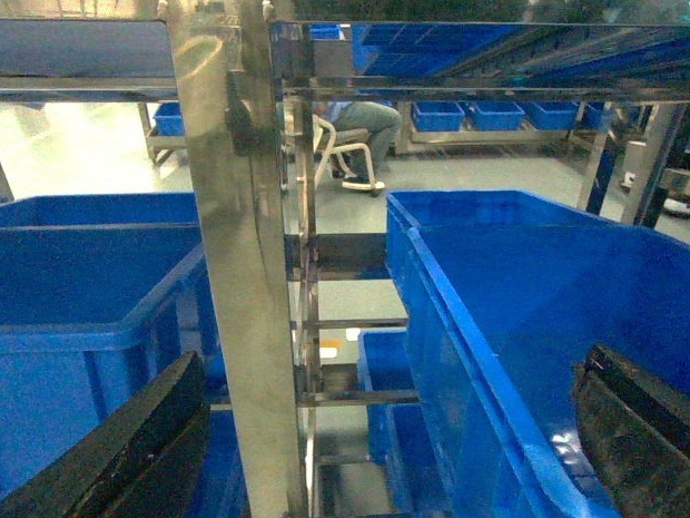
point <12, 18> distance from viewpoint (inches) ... 6.4
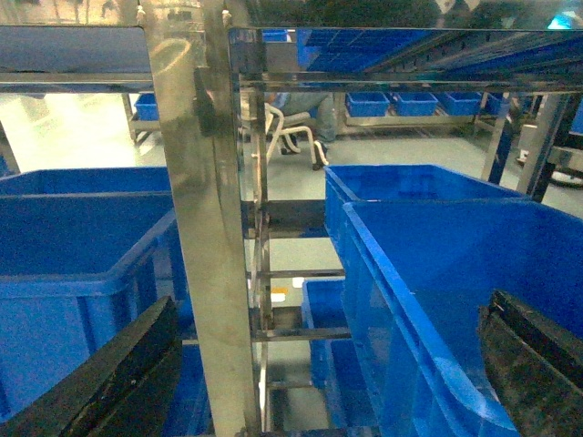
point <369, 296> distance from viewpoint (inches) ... 16.6
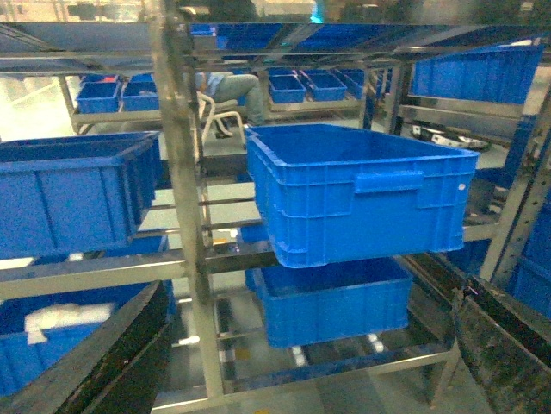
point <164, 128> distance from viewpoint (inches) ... 20.5
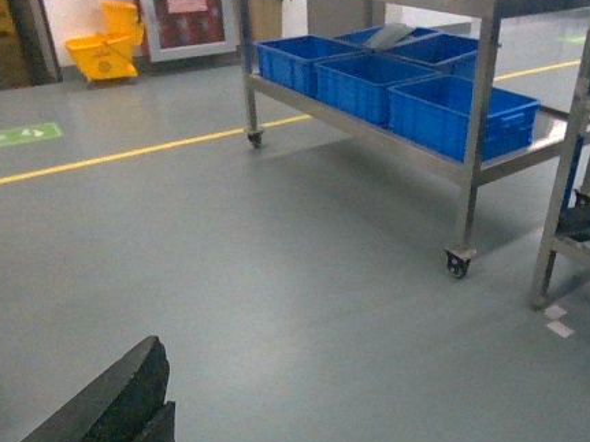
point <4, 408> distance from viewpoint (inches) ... 55.9
